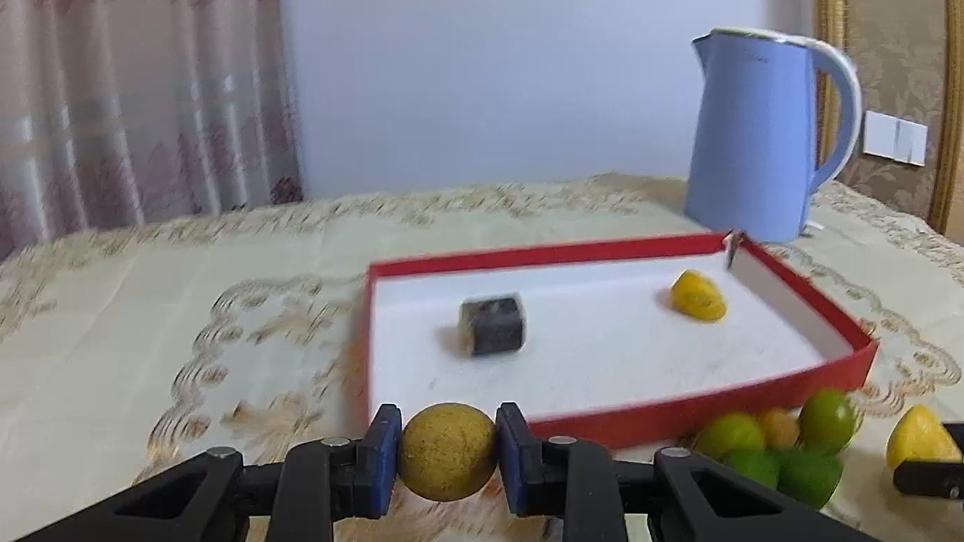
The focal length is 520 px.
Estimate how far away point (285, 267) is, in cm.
46.9
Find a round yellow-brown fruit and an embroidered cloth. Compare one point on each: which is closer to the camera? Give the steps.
Round yellow-brown fruit: pixel (447, 461), depth ≈ 12.6 cm
Embroidered cloth: pixel (104, 359), depth ≈ 33.2 cm
Compare the depths: 12.6 < 33.2
Closer: round yellow-brown fruit
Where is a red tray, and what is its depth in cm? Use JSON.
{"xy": [696, 414], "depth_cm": 23.8}
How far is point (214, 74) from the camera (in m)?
1.06
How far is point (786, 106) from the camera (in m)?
0.45
